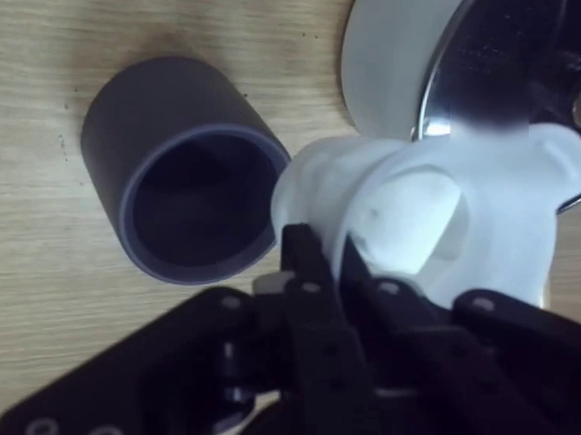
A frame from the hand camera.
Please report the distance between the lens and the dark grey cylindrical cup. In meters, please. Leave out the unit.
0.228

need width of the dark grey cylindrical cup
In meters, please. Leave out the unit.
0.078

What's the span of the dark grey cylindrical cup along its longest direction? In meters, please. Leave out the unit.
0.116

